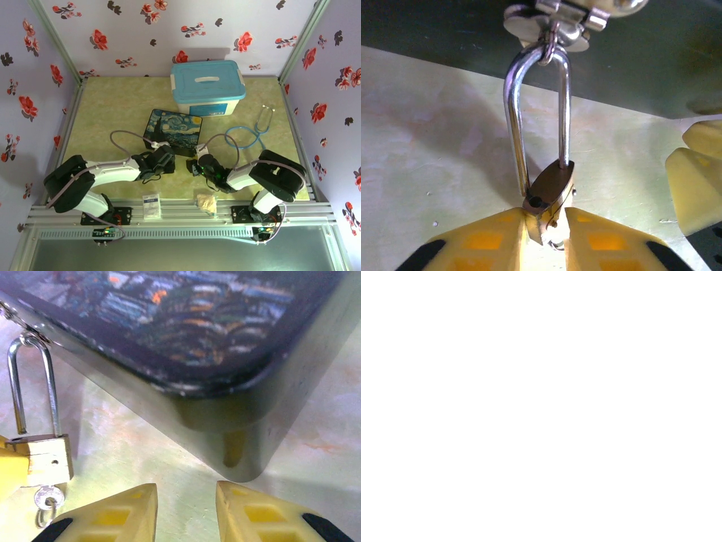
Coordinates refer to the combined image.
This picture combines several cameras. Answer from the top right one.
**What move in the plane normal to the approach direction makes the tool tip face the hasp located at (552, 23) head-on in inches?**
Right by 0.1 in, up by 2.8 in

